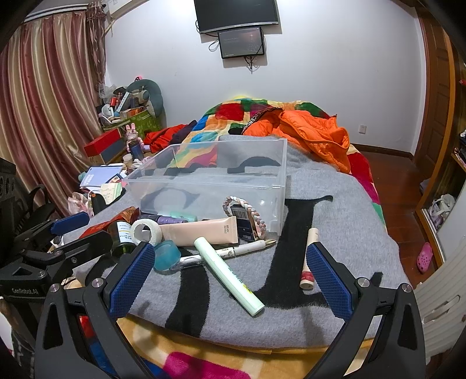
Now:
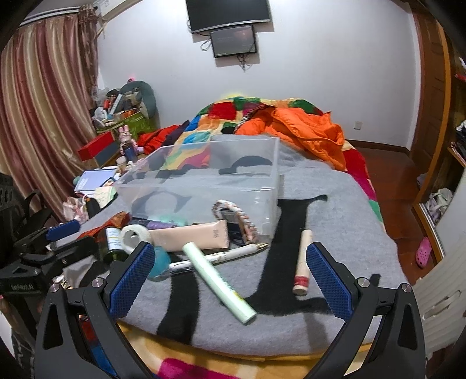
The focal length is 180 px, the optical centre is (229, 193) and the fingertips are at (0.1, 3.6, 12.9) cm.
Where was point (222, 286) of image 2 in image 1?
[232, 279]
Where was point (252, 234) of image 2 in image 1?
[261, 231]
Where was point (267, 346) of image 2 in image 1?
[274, 338]
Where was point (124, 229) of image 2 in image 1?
[135, 223]
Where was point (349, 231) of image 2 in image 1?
[352, 230]
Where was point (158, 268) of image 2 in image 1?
[167, 262]
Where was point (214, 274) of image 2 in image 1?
[224, 267]
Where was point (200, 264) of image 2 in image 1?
[211, 258]
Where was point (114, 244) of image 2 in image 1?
[125, 238]
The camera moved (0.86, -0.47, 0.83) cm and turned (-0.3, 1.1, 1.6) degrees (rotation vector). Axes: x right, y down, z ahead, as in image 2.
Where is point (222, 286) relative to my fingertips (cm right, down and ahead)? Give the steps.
In image 1: (232, 279)
Lens distortion: too large to triangulate
Depth ~ 15.5 cm
Right of the camera ~ -0.6 cm
Down from the camera ~ 8.9 cm
Offset = (right, down, depth) - fingertips = (-0.6, 8.9, 15.5) - (0.1, 3.6, 12.9) = (-0.7, 5.3, 2.6) cm
Is that point where the fingertips would close? no
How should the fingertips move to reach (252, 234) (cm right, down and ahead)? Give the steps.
In image 1: (261, 231)
Lens distortion: small
Corrected for the turn = (261, 231) rotated by (0.3, -1.1, -1.6) degrees = (258, 229)
Shift in x = 258 - 252 = 6 px, too small to triangulate
Depth ~ 20.6 cm
Right of the camera = (x - centre x) * depth / focal length = (252 - 229) * 20.6 / 180 = 2.6 cm
Down from the camera = (y - centre y) * depth / focal length = (234 - 193) * 20.6 / 180 = 4.7 cm
Offset = (right, down, depth) - fingertips = (2.6, 4.7, 20.6) - (0.1, 3.6, 12.9) = (2.5, 1.1, 7.7) cm
Is that point where the fingertips would close? no
